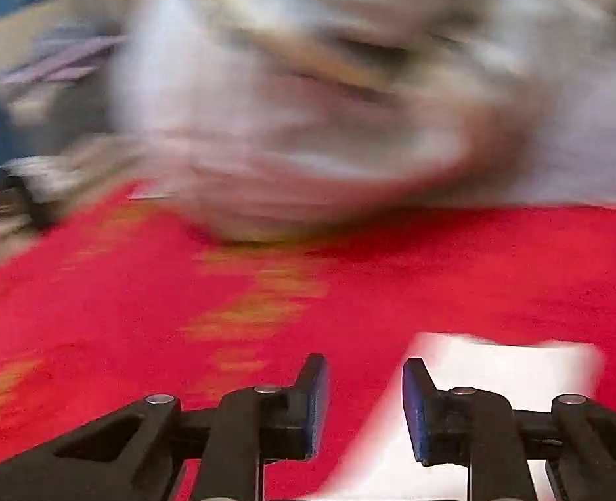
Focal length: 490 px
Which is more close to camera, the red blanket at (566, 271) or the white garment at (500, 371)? The white garment.
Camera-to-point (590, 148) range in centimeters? ~40.5 centimetres.
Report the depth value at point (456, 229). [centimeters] ~44.7 centimetres.
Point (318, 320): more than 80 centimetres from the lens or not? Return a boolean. False
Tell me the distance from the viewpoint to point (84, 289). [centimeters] ~72.4 centimetres.
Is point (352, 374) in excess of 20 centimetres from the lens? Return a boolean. True
